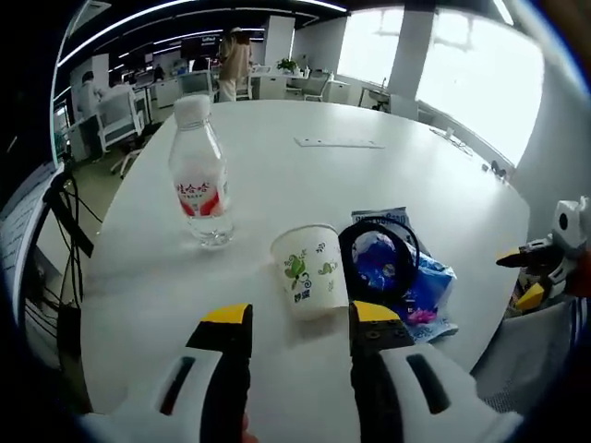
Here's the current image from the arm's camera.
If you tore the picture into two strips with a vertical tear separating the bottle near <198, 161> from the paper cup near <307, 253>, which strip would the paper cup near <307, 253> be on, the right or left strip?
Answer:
right
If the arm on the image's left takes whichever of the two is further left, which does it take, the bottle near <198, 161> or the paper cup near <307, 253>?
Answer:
the bottle
